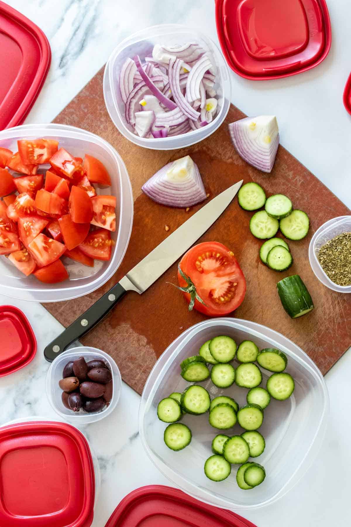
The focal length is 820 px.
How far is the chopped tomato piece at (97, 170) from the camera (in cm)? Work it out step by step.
Edge pixels: (88, 154), (103, 186)
Real size ≈ 3.5 cm
Size in pixels = √((103 − 88)² + (186 − 154)²) = 35 px
Distance from the camera = focal length × real size / size in pixels = 820 × 3.5 / 35 = 82.0 cm
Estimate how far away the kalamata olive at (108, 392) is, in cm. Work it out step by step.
Edge pixels: (111, 379), (107, 405)
Real size ≈ 2.6 cm
Size in pixels = √((111 − 107)² + (405 − 379)²) = 26 px
Distance from the camera = focal length × real size / size in pixels = 820 × 2.6 / 26 = 82.0 cm
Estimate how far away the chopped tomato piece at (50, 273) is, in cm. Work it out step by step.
Edge pixels: (38, 280), (65, 268)
Real size ≈ 2.9 cm
Size in pixels = √((65 − 38)² + (280 − 268)²) = 30 px
Distance from the camera = focal length × real size / size in pixels = 820 × 2.9 / 30 = 79.3 cm
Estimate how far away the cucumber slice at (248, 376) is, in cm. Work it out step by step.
Edge pixels: (235, 376), (262, 376)
Real size ≈ 2.6 cm
Size in pixels = 262 − 235 = 27 px
Distance from the camera = focal length × real size / size in pixels = 820 × 2.6 / 27 = 79.0 cm
